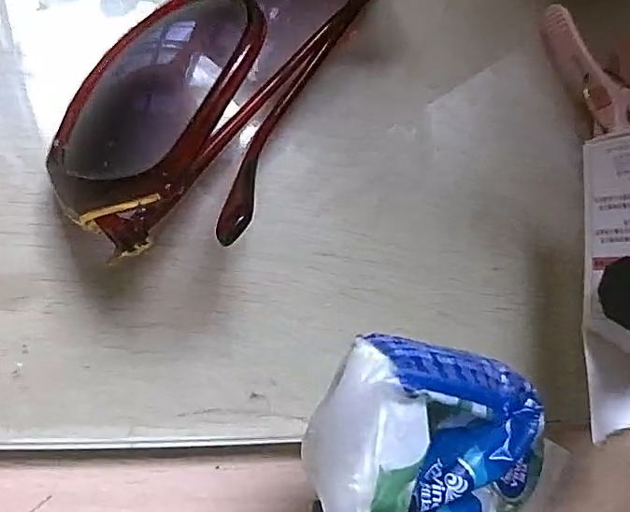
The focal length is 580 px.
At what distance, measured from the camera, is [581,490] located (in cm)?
19.7

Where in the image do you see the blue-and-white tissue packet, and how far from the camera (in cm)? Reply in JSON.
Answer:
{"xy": [423, 447], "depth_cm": 9.6}

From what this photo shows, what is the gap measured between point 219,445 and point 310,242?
0.063 m

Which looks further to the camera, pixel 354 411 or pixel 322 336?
pixel 322 336

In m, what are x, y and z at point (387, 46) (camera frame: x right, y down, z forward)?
(0.023, -0.073, 0.189)

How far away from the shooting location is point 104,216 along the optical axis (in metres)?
0.120

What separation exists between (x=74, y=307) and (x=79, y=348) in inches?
0.42

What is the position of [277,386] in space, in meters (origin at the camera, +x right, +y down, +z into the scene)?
(-0.011, 0.036, 0.158)

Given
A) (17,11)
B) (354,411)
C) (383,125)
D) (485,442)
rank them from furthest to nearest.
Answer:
(383,125), (17,11), (485,442), (354,411)

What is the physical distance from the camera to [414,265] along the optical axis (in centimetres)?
17.9

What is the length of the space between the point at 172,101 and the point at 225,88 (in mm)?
13

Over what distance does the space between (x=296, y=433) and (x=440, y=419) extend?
0.055 meters

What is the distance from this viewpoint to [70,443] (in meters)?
0.138

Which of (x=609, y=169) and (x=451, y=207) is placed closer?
(x=609, y=169)

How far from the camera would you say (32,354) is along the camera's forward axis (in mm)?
137

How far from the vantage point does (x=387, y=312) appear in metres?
0.174

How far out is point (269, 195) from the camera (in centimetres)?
16.6

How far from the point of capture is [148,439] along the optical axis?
0.145 meters
